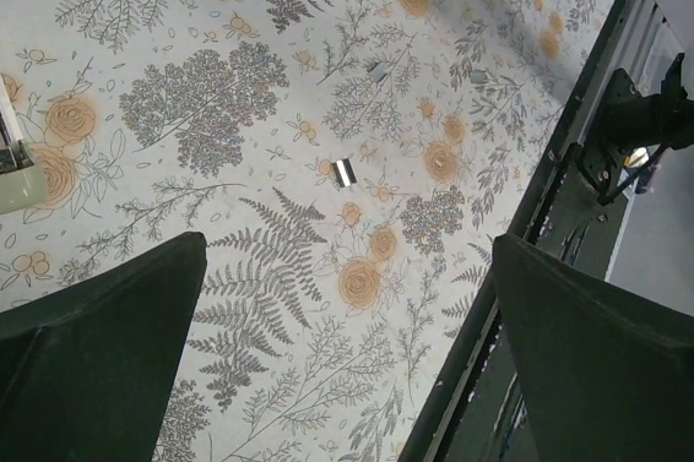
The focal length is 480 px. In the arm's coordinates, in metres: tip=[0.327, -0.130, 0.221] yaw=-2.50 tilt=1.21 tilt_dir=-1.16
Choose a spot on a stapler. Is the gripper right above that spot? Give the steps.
Stapler: pixel (4, 180)
Going straight down, the gripper lands at: (187, 279)
Offset right in the image ~ -0.099 m
Offset up in the image ~ 0.028 m
Image right, in the arm's axes = (cos(yaw), sin(yaw)) = (cos(-2.50), sin(-2.50)) = (-0.801, -0.598)
Image up, in the arm's axes = (-sin(yaw), cos(yaw)) = (0.598, -0.801)
Move = offset right * image right + offset up * image up = -0.099 * (-0.801, -0.598) + 0.028 * (0.598, -0.801) = (0.096, 0.037) m
New position = tip + move = (0.327, -0.130) + (0.096, 0.037) = (0.423, -0.093) m
Length of the move = sqrt(0.096**2 + 0.037**2) = 0.103 m
Lined up (within 0.02 m)? 0.103 >= 0.02, so no
